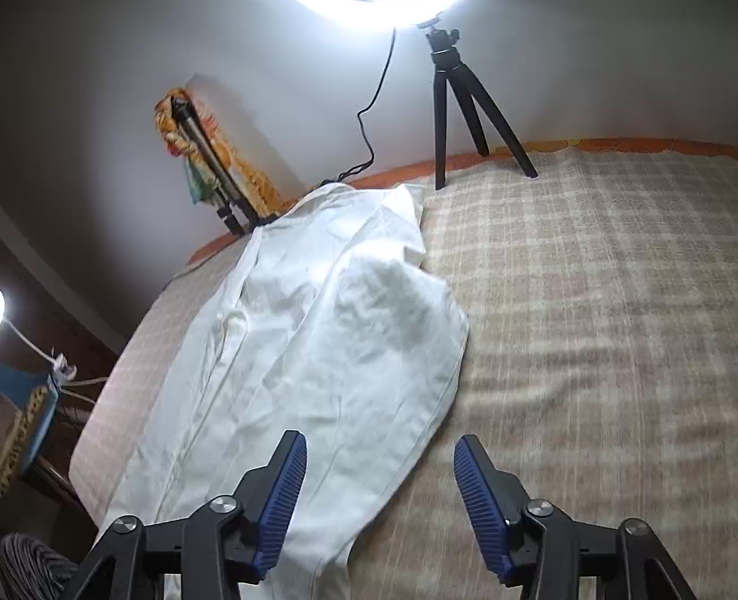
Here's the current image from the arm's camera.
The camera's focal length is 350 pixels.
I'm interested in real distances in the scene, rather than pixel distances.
**Question:** What is the distance between the spot at x=155, y=485 and the spot at x=268, y=411, measured point to point? Reply in plain English.
**Answer:** The spot at x=155, y=485 and the spot at x=268, y=411 are 16.8 cm apart.

**Question:** Depth to the spot at x=620, y=331, please. Reply in plain English.
**Answer:** The range from the camera to the spot at x=620, y=331 is 18.9 cm.

**Question:** How far back from the lens is the spot at x=102, y=292? Reply in plain English.
**Answer:** The estimated depth of the spot at x=102, y=292 from the camera is 127.0 cm.

**Question:** Along the viewing direction, how far away is the spot at x=155, y=485? Reply in plain English.
**Answer:** The distance between the lens and the spot at x=155, y=485 is 27.8 cm.

**Question:** Can you tell how far the spot at x=625, y=443 is from the camera? Reply in plain English.
**Answer:** The camera sees the spot at x=625, y=443 at a depth of 14.1 cm.

**Question:** Depth of the spot at x=268, y=411 from the viewer? Reply in plain English.
**Answer:** The spot at x=268, y=411 lies at roughly 27.9 cm from the camera.

**Question:** Is the spot at x=151, y=368 more than 33 cm from where the picture was taken?
**Answer:** Yes

**Question:** What distance separates the spot at x=335, y=233 from the camera? Reply in plain English.
**Answer:** The depth of the spot at x=335, y=233 is 43.6 cm.

